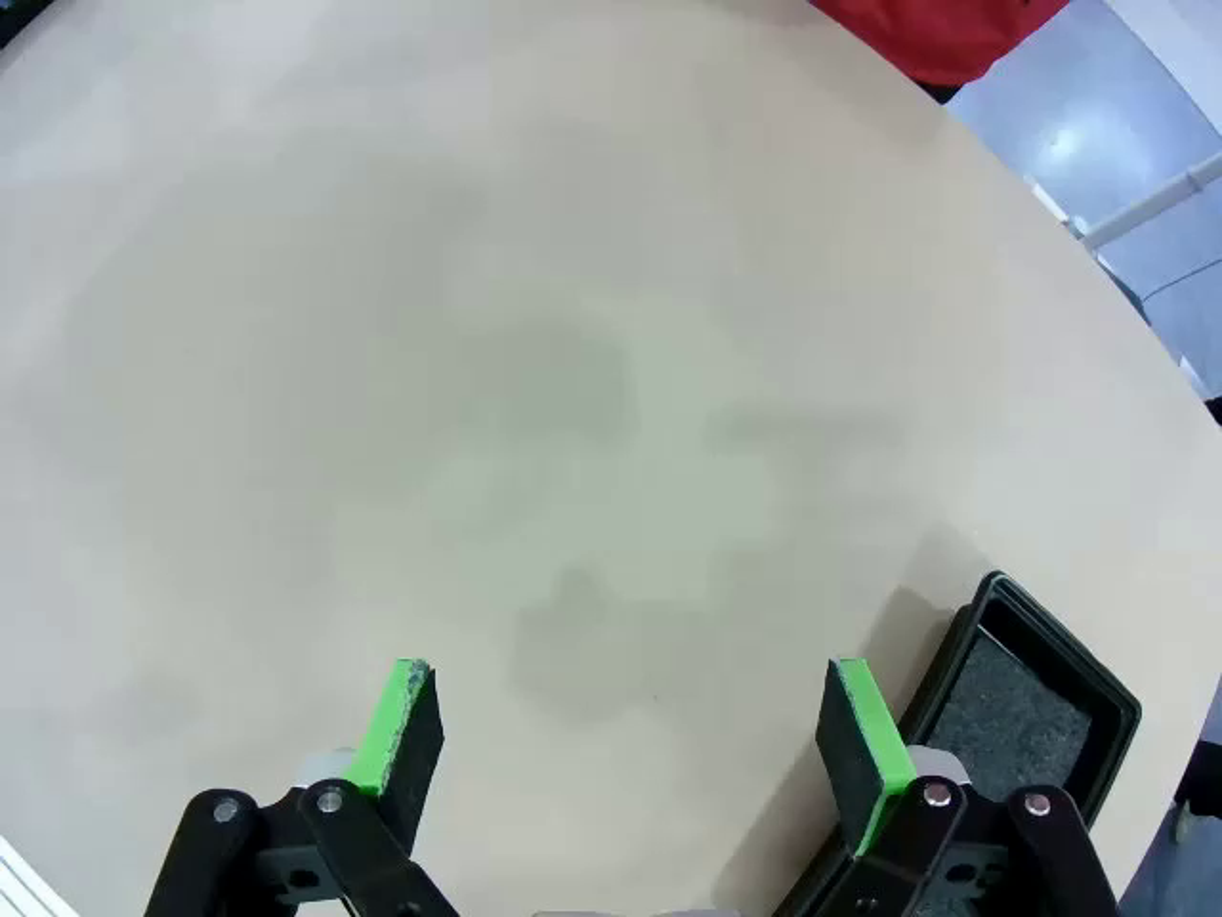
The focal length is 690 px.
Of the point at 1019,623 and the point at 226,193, the point at 1019,623 is higher.
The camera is 25.2cm above the work surface.
